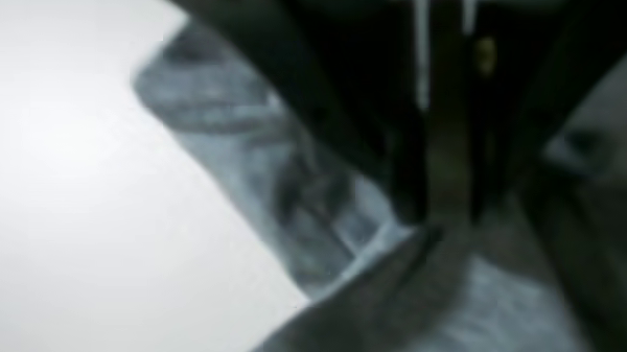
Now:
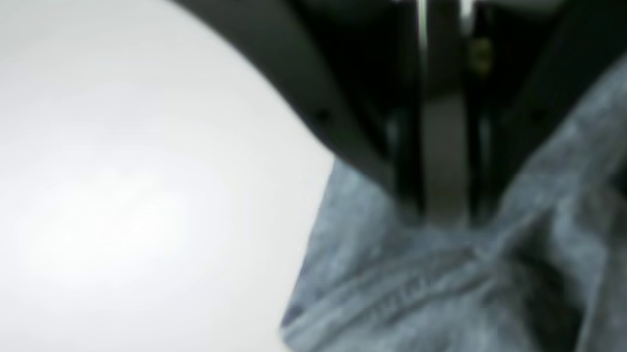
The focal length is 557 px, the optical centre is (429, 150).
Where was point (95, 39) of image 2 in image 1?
out of view
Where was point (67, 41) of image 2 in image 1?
out of view
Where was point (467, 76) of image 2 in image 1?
on the gripper
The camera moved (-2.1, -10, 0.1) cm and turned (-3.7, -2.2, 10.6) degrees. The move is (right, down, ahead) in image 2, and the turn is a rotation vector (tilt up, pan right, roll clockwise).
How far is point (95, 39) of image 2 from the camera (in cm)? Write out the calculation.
Same point in image 1: out of view, so can't triangulate
Depth by eye: about 20.5 cm
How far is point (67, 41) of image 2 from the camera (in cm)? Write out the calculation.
Same point in image 1: out of view, so can't triangulate
Depth by eye: about 20.6 cm
